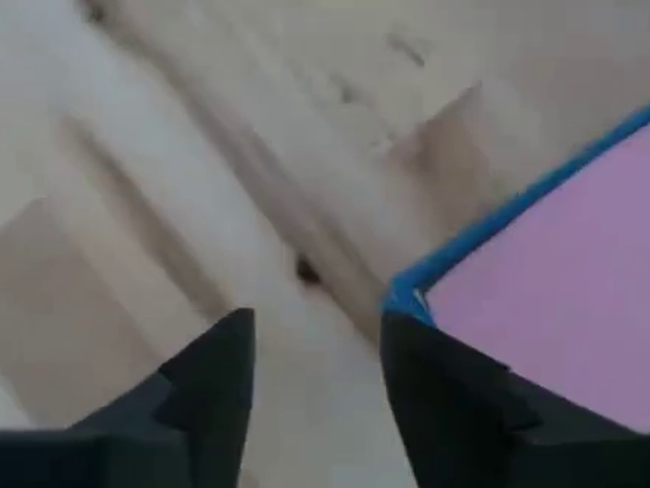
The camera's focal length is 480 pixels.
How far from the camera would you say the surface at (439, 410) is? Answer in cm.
8.1 cm
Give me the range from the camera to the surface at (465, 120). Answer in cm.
14.7 cm
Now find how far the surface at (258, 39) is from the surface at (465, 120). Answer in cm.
6.7 cm
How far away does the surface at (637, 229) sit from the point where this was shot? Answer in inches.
5.6 in
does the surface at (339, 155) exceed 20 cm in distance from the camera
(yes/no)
no
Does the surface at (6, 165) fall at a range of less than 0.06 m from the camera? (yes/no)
no
